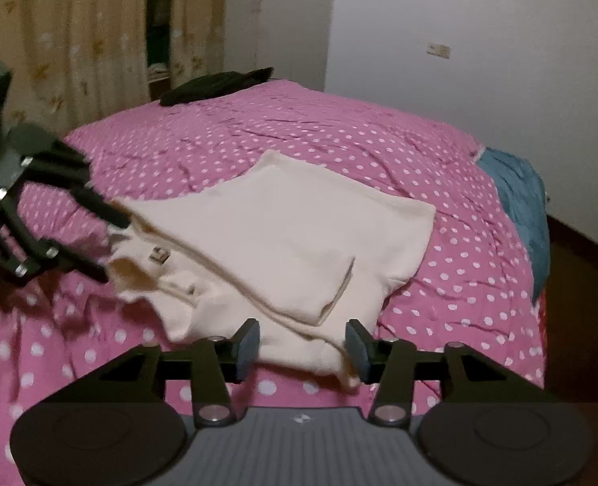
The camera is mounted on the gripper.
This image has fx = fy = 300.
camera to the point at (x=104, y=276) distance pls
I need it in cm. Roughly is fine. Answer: About 19 cm.
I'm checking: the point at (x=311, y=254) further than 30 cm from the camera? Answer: No.
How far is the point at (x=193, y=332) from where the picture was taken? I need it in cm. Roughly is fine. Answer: About 17 cm.
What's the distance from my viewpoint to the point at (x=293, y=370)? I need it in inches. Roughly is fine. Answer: About 7 in.
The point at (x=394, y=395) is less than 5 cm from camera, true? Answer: No.
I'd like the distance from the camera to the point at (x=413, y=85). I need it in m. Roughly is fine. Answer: About 1.87 m.
